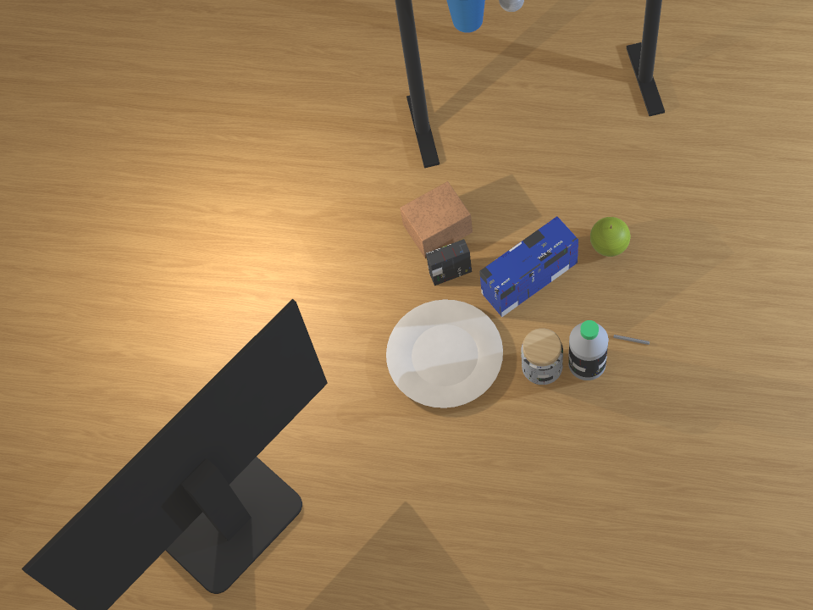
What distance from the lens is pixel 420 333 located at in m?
2.520

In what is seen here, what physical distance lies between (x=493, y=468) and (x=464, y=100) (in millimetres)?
738

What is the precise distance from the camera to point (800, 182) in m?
2.581

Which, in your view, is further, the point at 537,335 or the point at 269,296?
the point at 269,296

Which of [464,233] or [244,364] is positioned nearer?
[244,364]

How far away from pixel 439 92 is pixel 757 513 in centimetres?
99.4

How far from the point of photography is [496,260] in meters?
2.465

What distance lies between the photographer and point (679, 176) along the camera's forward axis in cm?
260.8

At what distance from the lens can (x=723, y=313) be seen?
2.488 m

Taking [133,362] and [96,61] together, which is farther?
[96,61]

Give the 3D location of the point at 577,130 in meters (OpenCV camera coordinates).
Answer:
(0.322, -0.328, 2.668)

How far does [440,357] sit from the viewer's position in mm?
2498

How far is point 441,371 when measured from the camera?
8.159 ft

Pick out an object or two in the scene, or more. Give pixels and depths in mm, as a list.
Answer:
- bottle (588, 350): 2356 mm
- plate (445, 353): 2500 mm

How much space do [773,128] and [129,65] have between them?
49.55 inches

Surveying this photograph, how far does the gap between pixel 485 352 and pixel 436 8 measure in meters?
0.750

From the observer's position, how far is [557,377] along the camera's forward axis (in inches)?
96.68

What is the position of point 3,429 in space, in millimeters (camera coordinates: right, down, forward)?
(-717, 221, 2521)
